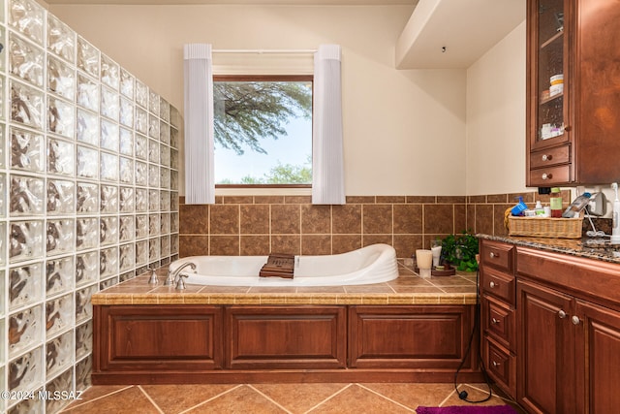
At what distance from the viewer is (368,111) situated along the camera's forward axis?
3375 mm

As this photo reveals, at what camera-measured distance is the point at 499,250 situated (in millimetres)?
1871

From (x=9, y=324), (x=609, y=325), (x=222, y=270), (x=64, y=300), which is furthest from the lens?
(x=222, y=270)

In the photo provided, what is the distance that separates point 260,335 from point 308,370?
348 mm

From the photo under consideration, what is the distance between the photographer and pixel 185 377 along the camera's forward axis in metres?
2.17

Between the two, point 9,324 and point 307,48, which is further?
point 307,48

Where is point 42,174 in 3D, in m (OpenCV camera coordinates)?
(-1.21, -0.15, 1.69)

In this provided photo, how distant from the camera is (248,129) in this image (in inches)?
133

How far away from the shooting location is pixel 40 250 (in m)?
1.69

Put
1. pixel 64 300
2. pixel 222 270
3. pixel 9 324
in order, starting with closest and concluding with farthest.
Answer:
pixel 9 324, pixel 64 300, pixel 222 270

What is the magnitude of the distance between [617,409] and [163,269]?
2709mm

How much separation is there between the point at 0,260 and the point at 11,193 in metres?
0.27

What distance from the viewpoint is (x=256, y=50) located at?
3.27 m

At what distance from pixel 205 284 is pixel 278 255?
0.82m

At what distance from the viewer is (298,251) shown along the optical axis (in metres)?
3.35

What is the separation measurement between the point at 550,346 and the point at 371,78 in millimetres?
2578

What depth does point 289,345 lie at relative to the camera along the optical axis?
2188mm

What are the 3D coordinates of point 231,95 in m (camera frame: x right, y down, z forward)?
(-0.71, -1.00, 3.37)

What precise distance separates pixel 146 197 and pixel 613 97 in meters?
2.77

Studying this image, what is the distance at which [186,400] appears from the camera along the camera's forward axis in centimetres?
200

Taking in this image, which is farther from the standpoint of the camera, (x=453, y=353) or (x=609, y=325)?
(x=453, y=353)

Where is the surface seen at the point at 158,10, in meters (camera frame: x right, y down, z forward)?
(-1.36, -1.76, 3.34)

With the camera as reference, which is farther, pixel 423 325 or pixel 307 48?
pixel 307 48
